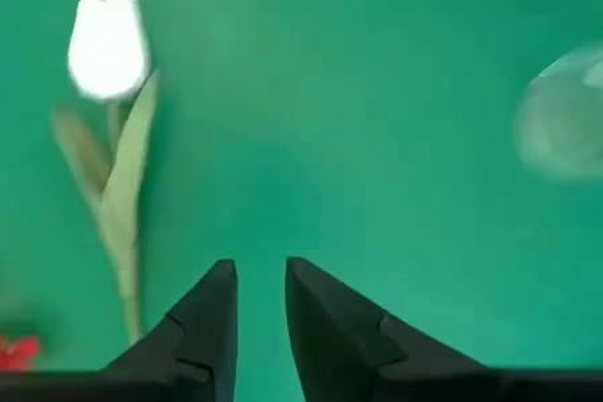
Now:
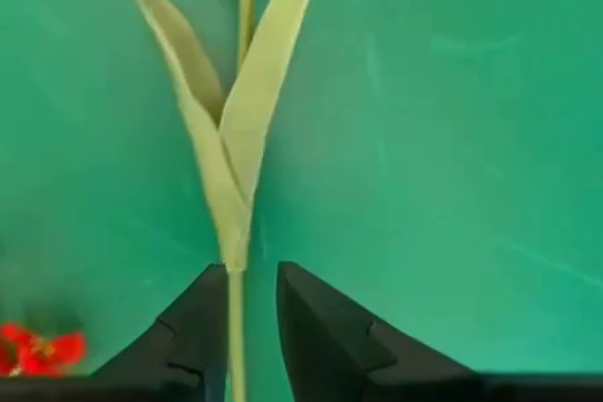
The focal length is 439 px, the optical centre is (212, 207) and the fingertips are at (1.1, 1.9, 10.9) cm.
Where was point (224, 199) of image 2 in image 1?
[114, 248]
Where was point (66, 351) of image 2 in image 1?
[26, 350]
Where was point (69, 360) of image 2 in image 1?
[28, 357]
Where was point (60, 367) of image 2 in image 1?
[22, 362]
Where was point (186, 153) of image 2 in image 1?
[89, 217]
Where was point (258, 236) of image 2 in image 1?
[145, 267]
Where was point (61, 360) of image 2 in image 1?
[22, 357]
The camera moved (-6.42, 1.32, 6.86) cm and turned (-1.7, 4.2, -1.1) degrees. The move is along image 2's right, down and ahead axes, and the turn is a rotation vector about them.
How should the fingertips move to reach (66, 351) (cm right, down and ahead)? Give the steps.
In image 1: (26, 350)
Lens distortion: small
Corrected for the turn = (26, 350) rotated by (1.7, -4.2, 1.1) degrees = (-14, 336)
Shift in x = -14 - 66 = -80 px
Pixels from centre = -14 - 212 = -226 px
Depth = (focal length * move right - pixels from centre * move ahead) / shift = (439 * (-6.42) - (-226) * 6.86) / (-80) = (-2818.38 - (-1550.36)) / (-80) = -1268.02 / (-80) = 15.9 cm
Right of the camera = (x - centre x) * depth / focal length = (66 - 212) * 15.9 / 439 = -5.3 cm
Down from the camera = (y - centre y) * depth / focal length = (351 - 207) * 15.9 / 439 = 5.2 cm
From the fingertips = (right, down, depth) - fingertips = (-5.3, 5.2, 15.9) - (1.1, 1.9, 10.9) = (-6.4, 3.3, 5.0) cm
If I closed now, would that point be between the fingertips? no
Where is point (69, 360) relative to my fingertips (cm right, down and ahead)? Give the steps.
In image 1: (28, 357)
Lens distortion: small
Corrected for the turn = (28, 357) rotated by (1.7, -4.2, 1.1) degrees = (-12, 344)
Shift in x = -12 - 69 = -81 px
Pixels from centre = -12 - 212 = -224 px
Depth = (focal length * move right - pixels from centre * move ahead) / shift = (439 * (-6.42) - (-224) * 6.86) / (-81) = (-2818.38 - (-1536.64)) / (-81) = -1281.74 / (-81) = 15.8 cm
Right of the camera = (x - centre x) * depth / focal length = (69 - 212) * 15.8 / 439 = -5.1 cm
Down from the camera = (y - centre y) * depth / focal length = (360 - 207) * 15.8 / 439 = 5.5 cm
From the fingertips = (right, down, depth) - fingertips = (-5.1, 5.5, 15.8) - (1.1, 1.9, 10.9) = (-6.2, 3.6, 4.9) cm
If I closed now, would that point be between the fingertips? no
